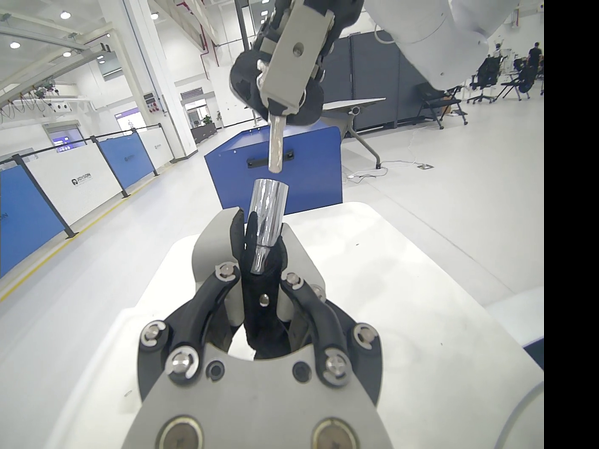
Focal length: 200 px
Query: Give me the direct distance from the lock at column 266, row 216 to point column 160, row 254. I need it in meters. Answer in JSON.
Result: {"answer_m": 1.94}
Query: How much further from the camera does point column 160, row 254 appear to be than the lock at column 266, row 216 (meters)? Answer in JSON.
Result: {"answer_m": 1.70}
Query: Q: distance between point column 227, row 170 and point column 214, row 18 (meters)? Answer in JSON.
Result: {"answer_m": 7.99}
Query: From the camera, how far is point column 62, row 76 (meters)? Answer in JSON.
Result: {"answer_m": 4.95}
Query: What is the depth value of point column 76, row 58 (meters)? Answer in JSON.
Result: {"answer_m": 4.41}
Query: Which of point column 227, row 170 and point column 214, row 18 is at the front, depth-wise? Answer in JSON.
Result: {"answer": "point column 227, row 170"}
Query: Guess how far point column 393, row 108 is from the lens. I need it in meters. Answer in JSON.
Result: {"answer_m": 3.69}
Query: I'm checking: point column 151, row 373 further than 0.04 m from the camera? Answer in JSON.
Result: {"answer": true}
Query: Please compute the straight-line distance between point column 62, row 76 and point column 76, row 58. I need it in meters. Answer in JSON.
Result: {"answer_m": 1.07}
